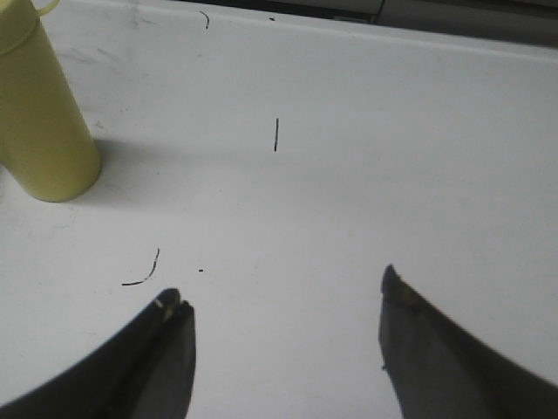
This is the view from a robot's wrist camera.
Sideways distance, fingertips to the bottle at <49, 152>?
left: 158 mm
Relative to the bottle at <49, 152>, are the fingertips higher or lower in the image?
lower
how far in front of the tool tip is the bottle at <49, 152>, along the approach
186 mm
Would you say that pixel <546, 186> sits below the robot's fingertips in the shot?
no
